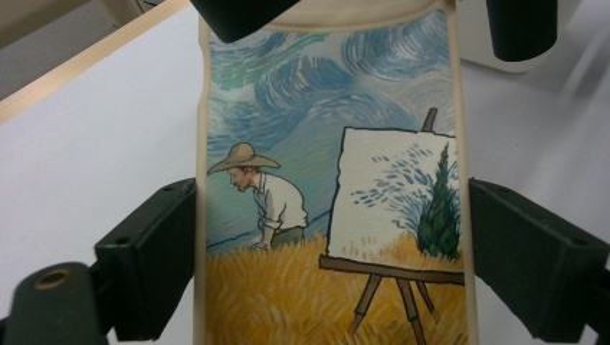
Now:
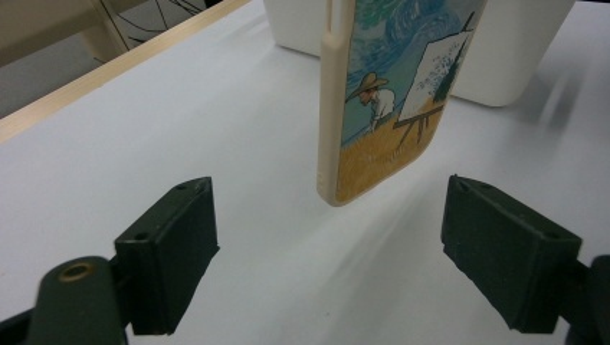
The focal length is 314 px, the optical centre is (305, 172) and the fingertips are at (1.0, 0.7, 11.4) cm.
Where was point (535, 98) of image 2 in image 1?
[562, 60]
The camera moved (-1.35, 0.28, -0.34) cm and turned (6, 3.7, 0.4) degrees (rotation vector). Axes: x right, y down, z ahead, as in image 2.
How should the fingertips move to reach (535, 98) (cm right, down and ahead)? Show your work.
In image 1: (562, 60)
Lens distortion: small
With the camera's turn undone = (562, 60) rotated by (-6, -3.7, -0.4) degrees = (522, 99)
Shift in x = 522 − 535 = -13 px
Pixels from centre = 522 − 305 = 217 px
Depth = (focal length × move right − pixels from centre × move ahead) / shift = (314 × (-1.35) − 217 × (-0.34)) / (-13) = (-423.9 − (-73.78)) / (-13) = -350.12 / (-13) = 26.9 cm
Right of the camera ≈ 20.0 cm
Down from the camera ≈ -6.5 cm
Offset = (right, down, depth) − fingertips = (20.0, -6.5, 26.9) − (1.0, 0.7, 11.4) = (19.0, -7.2, 15.5) cm
Between the fingers? no
